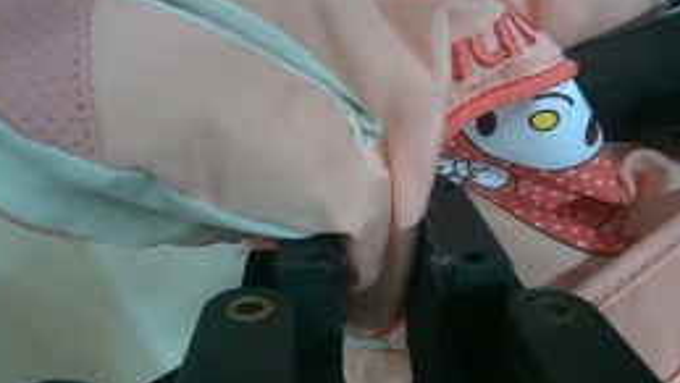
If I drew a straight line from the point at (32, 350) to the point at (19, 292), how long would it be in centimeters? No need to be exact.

~2 centimetres

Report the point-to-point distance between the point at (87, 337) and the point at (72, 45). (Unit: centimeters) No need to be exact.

~13 centimetres

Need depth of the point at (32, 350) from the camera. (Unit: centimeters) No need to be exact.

~18 centimetres

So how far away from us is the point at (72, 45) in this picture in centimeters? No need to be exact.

~7 centimetres

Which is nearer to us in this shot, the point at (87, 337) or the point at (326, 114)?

the point at (326, 114)

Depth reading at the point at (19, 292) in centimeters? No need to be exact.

~18 centimetres

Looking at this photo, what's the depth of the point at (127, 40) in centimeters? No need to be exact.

~7 centimetres

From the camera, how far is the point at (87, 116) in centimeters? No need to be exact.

~7 centimetres

